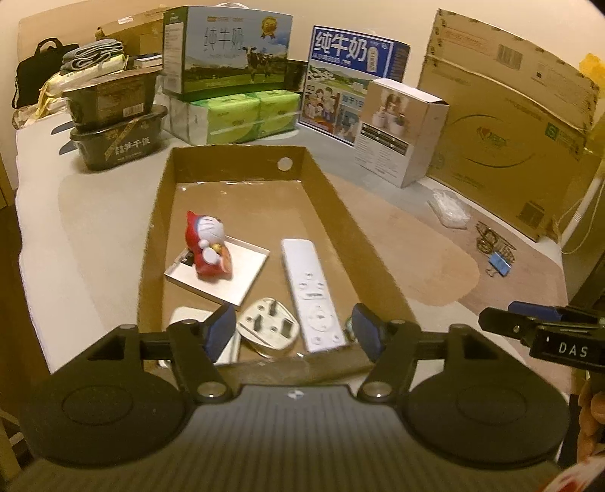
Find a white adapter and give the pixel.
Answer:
(189, 314)

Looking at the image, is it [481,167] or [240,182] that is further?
[481,167]

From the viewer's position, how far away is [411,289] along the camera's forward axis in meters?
0.322

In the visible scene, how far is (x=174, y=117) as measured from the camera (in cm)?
52.8

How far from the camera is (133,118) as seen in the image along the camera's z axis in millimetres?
429

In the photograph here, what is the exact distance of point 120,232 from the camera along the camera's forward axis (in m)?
0.323

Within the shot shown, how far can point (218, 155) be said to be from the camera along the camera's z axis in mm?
403

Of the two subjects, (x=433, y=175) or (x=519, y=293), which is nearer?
(x=519, y=293)

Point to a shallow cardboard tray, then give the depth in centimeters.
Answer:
[329,189], 36.3 centimeters

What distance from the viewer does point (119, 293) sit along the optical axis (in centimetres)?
25.7

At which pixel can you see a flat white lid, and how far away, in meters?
(242, 276), 0.295 meters

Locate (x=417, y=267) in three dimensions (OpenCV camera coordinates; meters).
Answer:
(0.163, 0.036, 0.354)

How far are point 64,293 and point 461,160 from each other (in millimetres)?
725

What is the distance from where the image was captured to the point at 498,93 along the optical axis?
0.397 metres

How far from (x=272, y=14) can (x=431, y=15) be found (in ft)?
2.597

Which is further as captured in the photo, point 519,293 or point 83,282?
point 519,293

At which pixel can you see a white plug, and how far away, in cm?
[268,327], 23.5 cm

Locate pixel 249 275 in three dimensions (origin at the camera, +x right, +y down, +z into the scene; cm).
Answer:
(-4.9, 3.8, 29.8)

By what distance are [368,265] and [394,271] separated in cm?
8.1

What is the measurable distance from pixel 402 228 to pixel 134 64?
1.222 meters

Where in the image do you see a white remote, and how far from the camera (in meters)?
[310, 287], 0.281 meters

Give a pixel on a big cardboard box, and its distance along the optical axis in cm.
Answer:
[510, 113], 39.8 cm

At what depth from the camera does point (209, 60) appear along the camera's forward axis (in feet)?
1.480
